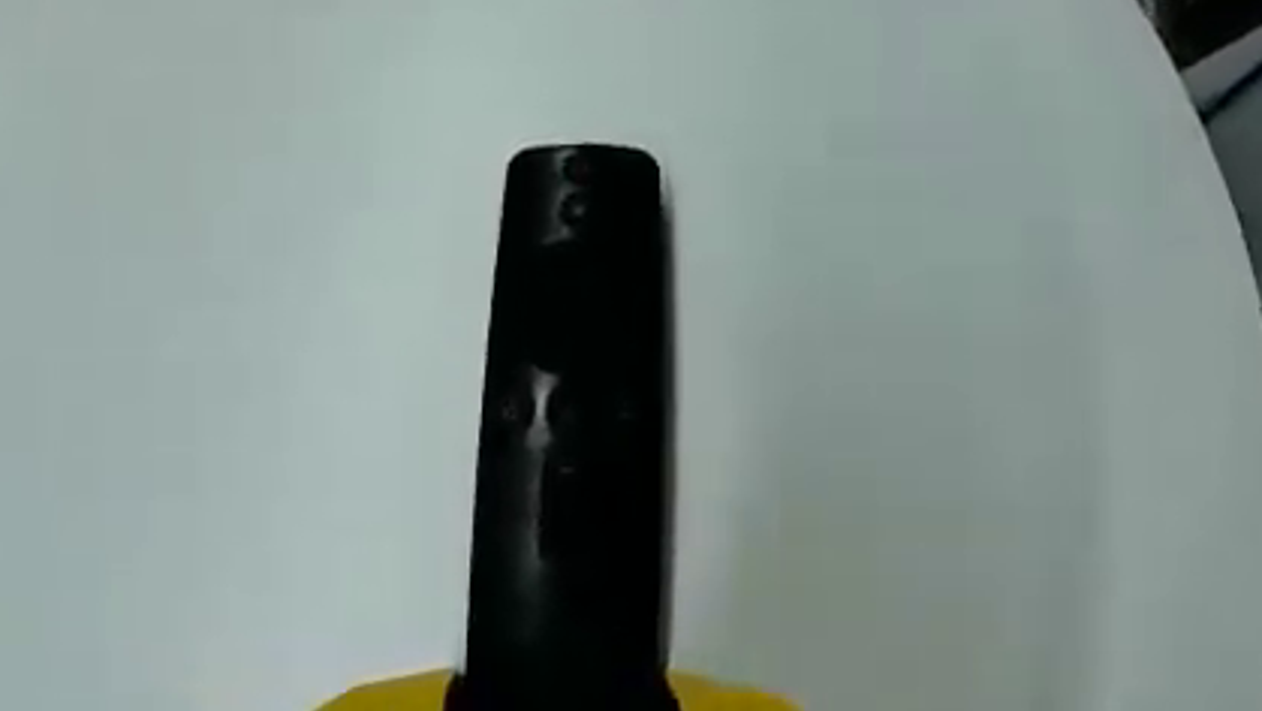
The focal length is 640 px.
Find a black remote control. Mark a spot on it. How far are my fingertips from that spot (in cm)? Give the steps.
Where the fingertips would meet: at (557, 599), depth ≈ 12.4 cm
Black remote control: at (561, 685), depth ≈ 10.3 cm
Ahead = object depth − fingertip depth = 10.3 − 12.4 = -2.1 cm
Right of the fingertips ≈ 0.1 cm
Down from the fingertips ≈ 0.9 cm
Distance = √(ahead² + right² + down²) = √((-2.1)² + 0.1² + 0.9²) = 2.3 cm
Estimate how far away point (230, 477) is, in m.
0.143
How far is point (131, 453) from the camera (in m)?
0.146
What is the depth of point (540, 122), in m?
0.172
